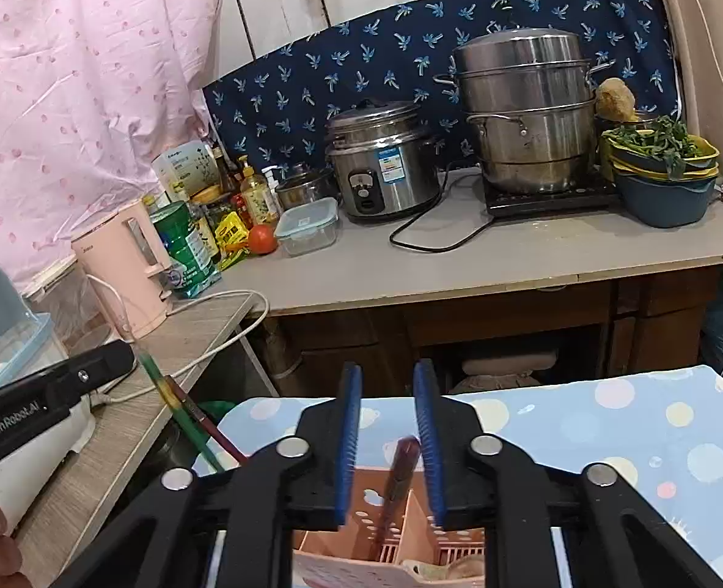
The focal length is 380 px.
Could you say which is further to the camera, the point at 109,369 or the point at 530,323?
the point at 530,323

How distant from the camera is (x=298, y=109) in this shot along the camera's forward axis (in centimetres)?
106.0

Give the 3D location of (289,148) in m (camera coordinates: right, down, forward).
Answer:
(-0.240, -0.469, 1.158)

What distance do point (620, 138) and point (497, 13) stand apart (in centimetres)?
53.8

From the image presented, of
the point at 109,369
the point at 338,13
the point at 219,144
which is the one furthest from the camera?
the point at 219,144

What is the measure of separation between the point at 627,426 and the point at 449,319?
43.4 cm

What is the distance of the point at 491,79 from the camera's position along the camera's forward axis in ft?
1.921

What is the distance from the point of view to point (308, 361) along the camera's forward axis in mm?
911

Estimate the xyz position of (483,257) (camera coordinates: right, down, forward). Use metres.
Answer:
(0.207, -0.061, 0.621)

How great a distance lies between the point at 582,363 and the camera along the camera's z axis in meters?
0.892

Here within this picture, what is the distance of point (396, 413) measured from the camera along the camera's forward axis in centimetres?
43.8

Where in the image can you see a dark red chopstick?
(401, 473)

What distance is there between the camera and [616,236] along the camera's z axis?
552 millimetres

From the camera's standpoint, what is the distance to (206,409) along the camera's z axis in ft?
2.306

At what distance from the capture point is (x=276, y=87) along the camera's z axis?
102.5 cm

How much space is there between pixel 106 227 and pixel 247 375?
16.70 inches

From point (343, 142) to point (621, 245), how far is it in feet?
2.013

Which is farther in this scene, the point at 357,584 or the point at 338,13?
the point at 338,13
